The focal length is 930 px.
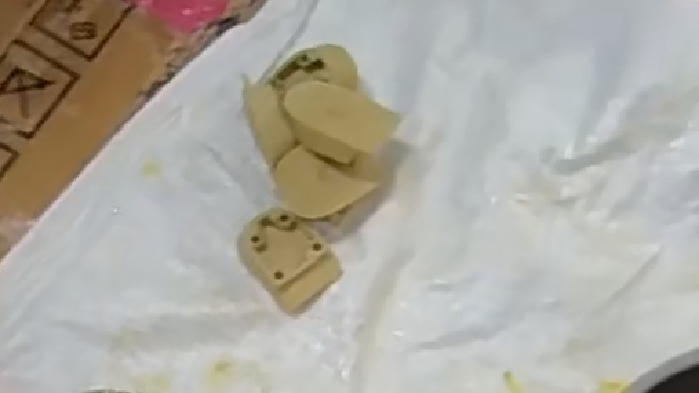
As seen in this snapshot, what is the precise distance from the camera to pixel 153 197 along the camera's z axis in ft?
1.653

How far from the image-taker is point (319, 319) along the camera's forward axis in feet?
1.588

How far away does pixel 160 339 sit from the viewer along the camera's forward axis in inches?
18.85

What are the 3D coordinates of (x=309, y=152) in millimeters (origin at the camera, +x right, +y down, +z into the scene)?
(-22, -23, 489)

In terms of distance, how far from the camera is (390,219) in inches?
20.02

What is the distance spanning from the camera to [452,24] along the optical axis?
0.557 meters

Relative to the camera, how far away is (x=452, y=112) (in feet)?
1.754

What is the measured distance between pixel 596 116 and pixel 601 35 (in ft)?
0.162

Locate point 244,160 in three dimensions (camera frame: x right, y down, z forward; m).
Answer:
(-0.059, -0.020, 0.518)

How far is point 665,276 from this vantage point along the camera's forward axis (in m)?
0.521

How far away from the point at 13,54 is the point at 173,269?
15.8 cm

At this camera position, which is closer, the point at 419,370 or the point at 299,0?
the point at 419,370

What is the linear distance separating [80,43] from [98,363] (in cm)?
18.5

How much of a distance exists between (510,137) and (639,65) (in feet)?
0.264

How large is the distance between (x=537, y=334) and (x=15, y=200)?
0.289 metres

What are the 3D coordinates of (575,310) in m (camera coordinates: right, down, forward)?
(0.119, 0.061, 0.499)

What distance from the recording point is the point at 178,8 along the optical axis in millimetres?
548

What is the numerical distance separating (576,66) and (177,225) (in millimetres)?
242

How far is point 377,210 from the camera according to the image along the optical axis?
0.510 meters
